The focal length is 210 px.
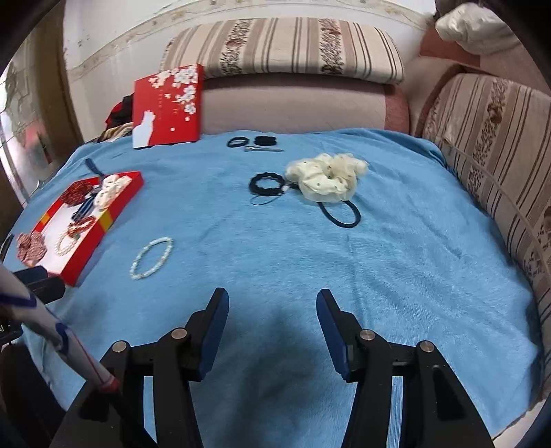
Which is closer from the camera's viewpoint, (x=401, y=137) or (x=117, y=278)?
(x=117, y=278)

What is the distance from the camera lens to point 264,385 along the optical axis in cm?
13.8

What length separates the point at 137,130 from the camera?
48.9 cm

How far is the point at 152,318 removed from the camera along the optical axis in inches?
6.95

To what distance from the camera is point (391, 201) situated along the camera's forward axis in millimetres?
288

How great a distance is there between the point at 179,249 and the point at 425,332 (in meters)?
0.285

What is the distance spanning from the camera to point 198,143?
49.6 centimetres

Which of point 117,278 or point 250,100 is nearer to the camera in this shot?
point 117,278

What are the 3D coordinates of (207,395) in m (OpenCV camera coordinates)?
(-0.052, 0.127, 0.130)

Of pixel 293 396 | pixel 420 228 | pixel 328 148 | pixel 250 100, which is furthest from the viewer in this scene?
pixel 250 100

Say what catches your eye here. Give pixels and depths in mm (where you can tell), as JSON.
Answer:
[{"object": "small metal clip", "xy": [263, 149], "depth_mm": 423}, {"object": "wavy black hair tie", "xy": [267, 183]}, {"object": "red lid", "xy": [167, 107], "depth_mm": 456}, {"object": "striped sofa", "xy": [286, 48]}]

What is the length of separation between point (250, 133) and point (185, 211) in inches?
14.06

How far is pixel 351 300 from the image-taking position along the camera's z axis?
0.187m

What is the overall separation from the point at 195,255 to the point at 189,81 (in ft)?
1.625

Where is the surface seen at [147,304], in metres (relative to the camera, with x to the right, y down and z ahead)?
(-0.131, 0.070, 0.187)

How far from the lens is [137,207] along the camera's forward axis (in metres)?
0.307

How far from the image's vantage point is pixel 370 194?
0.970 feet

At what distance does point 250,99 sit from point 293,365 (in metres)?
0.624
